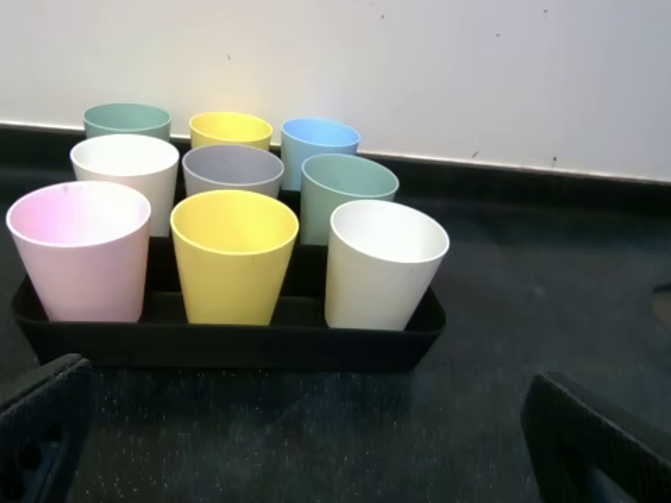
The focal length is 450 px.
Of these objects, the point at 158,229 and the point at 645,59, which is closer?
the point at 158,229

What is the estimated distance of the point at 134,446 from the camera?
23.0cm

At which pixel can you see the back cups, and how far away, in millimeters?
(231, 129), 450 millimeters

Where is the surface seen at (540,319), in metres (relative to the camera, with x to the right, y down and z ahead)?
(0.168, 0.056, 0.395)

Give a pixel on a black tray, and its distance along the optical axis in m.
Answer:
(225,347), 0.272 m

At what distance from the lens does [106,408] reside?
245 millimetres

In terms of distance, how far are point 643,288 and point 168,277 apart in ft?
1.462

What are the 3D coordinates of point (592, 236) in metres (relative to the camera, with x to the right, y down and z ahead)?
(0.294, -0.017, 0.557)

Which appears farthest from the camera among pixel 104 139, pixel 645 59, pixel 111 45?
pixel 645 59

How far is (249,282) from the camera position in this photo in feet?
0.854

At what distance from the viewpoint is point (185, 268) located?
0.262 m

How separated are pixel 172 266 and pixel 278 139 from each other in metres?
0.226

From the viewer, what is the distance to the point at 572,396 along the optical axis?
81 millimetres

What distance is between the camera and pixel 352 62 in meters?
0.464

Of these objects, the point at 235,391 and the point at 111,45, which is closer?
the point at 235,391

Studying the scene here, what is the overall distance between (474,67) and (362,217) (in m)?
0.264

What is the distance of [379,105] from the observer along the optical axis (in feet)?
1.625

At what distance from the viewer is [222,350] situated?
27.3 centimetres

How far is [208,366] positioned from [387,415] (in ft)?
0.379
